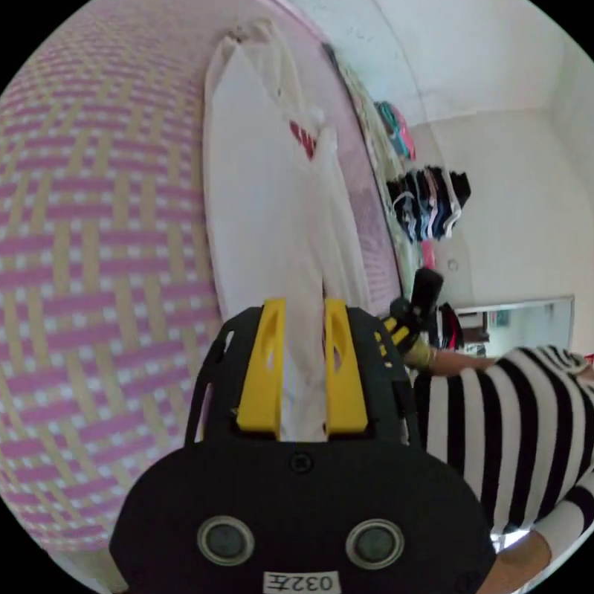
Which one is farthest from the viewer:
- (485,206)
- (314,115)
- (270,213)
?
(485,206)

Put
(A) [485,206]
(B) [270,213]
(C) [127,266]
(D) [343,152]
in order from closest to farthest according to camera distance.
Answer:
1. (C) [127,266]
2. (B) [270,213]
3. (D) [343,152]
4. (A) [485,206]

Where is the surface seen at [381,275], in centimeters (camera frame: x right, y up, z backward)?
(25.2, 6.6, -59.7)

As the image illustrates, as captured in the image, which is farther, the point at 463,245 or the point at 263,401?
the point at 463,245

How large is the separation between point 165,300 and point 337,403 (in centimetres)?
15.3

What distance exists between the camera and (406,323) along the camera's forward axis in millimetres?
315

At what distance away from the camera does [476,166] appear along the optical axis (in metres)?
1.179

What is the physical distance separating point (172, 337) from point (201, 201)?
13.0 centimetres

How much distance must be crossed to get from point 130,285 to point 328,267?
262 mm

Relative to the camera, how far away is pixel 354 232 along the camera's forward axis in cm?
40.7

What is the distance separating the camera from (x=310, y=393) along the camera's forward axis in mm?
269

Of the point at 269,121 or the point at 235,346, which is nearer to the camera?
the point at 235,346

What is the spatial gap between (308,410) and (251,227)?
0.244 m

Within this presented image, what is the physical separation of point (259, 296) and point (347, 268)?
20.2cm

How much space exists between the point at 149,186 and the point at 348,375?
20.6 centimetres

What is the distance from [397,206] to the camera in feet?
2.583

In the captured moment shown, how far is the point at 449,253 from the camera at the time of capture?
1.521 m

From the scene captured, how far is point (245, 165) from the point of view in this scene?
0.225 metres

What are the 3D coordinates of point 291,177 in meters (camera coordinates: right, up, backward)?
(-0.010, 0.184, -0.293)

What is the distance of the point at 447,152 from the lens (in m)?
1.320

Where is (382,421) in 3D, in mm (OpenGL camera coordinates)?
(28, -41, -58)

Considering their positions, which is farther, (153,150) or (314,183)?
(314,183)

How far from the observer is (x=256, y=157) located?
9.47 inches
